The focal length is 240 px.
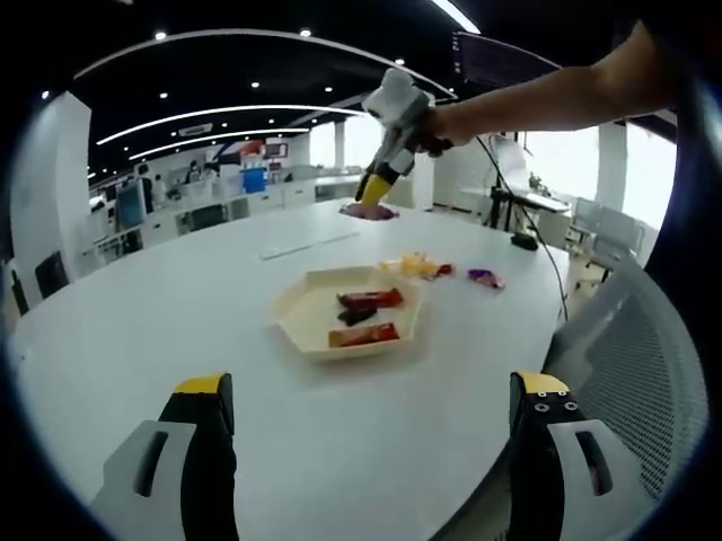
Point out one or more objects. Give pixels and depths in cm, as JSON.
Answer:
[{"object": "tray", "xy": [305, 321], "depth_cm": 32.1}, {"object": "white round worktop", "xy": [169, 327], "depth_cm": 28.9}]

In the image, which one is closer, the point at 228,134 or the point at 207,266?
the point at 207,266

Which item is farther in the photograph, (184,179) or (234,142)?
(234,142)

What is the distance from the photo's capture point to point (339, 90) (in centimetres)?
389.5

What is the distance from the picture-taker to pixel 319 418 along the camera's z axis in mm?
193

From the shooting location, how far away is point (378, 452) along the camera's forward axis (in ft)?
0.53

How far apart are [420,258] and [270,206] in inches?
86.67

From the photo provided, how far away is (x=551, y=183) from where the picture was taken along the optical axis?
297.8cm

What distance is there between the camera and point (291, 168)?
361.3 cm

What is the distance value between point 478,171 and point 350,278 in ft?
15.34

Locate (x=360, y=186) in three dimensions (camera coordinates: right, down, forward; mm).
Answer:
(-13, -136, 355)

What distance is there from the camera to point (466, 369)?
0.810 feet

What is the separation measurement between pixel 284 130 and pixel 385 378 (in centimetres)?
660.9

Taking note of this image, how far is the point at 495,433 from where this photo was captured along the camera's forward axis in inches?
6.50

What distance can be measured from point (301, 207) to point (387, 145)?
918 millimetres

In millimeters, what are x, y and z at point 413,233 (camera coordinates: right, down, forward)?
(138, -124, 726)

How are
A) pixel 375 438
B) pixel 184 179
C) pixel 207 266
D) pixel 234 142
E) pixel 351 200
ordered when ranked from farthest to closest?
pixel 234 142
pixel 184 179
pixel 351 200
pixel 207 266
pixel 375 438

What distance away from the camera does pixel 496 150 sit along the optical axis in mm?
736
